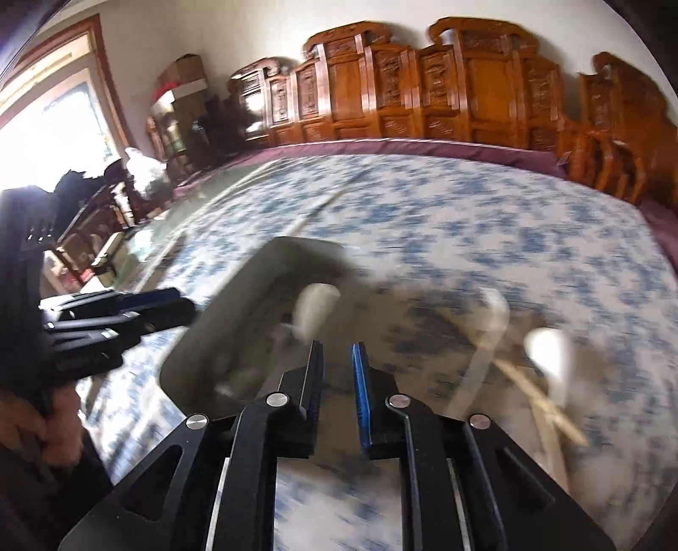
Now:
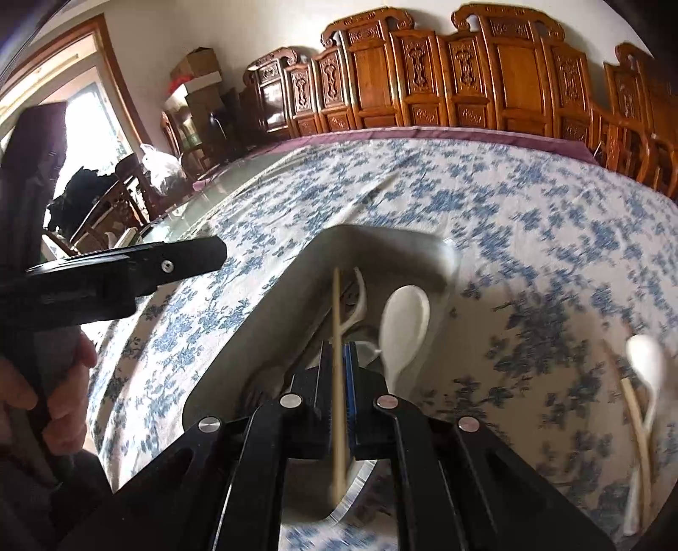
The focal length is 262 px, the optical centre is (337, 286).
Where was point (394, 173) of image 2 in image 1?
[345, 188]
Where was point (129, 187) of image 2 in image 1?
[115, 191]
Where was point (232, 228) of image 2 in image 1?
[204, 236]
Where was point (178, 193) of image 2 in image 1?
[161, 197]
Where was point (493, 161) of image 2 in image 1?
[440, 174]
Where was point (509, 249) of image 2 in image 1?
[428, 254]
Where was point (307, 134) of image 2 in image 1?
[285, 143]
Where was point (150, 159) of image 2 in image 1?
[134, 163]
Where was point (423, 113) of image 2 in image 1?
[394, 125]
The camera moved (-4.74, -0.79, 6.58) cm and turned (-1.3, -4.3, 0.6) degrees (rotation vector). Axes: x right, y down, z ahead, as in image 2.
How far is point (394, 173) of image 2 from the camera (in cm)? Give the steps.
Same point in image 1: (345, 188)
Lens distortion: too large to triangulate
Estimated depth ≈ 40.5 cm
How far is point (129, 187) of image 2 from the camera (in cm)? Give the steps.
Same point in image 1: (115, 191)
Lens distortion: too large to triangulate
Estimated depth ≈ 104.4 cm
